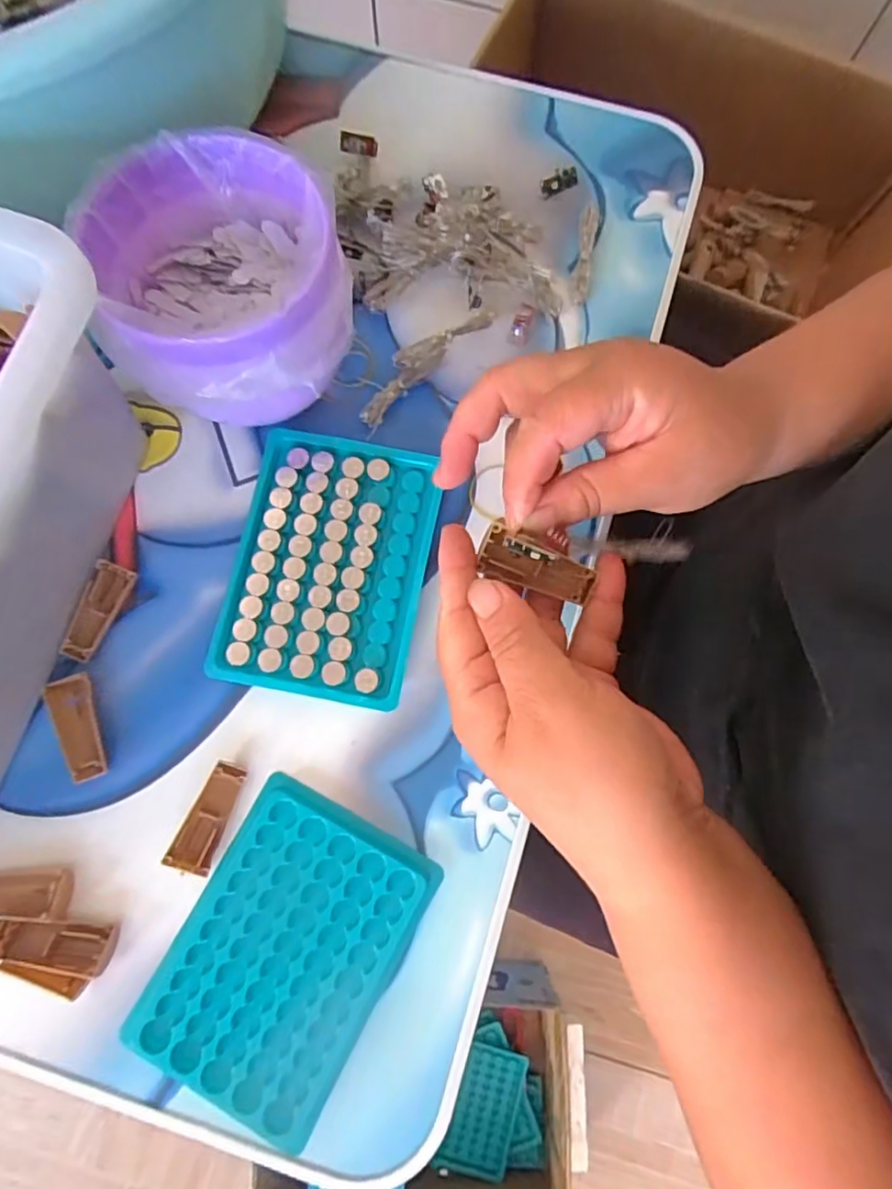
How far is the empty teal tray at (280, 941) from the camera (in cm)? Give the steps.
Endpoints: (366, 821), (202, 1100)
True size ≈ 14.5 cm
Size in pixels = √((366 − 202)² + (1100 − 821)²) = 324 px
Focal length ≈ 600 px
Distance from the camera = focal length × true size ÷ size in pixels = 600 × 14.5 ÷ 324 = 26.9 cm
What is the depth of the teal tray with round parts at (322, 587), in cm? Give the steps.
Endpoints: (354, 442), (299, 694)
True size ≈ 13.1 cm
Size in pixels = √((354 − 299)² + (694 − 442)²) = 258 px
Distance from the camera = focal length × true size ÷ size in pixels = 600 × 13.1 ÷ 258 = 30.5 cm
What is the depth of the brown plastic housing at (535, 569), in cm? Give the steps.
Endpoints: (479, 547), (591, 587)
True size ≈ 5.0 cm
Size in pixels = √((591 − 479)² + (587 − 547)²) = 119 px
Distance from the camera = focal length × true size ÷ size in pixels = 600 × 5.0 ÷ 119 = 25.2 cm
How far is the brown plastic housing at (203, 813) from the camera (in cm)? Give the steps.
Endpoints: (227, 763), (182, 872)
True size ≈ 5.6 cm
Size in pixels = √((227 − 182)² + (872 − 763)²) = 118 px
Distance from the camera = focal length × true size ÷ size in pixels = 600 × 5.6 ÷ 118 = 28.5 cm
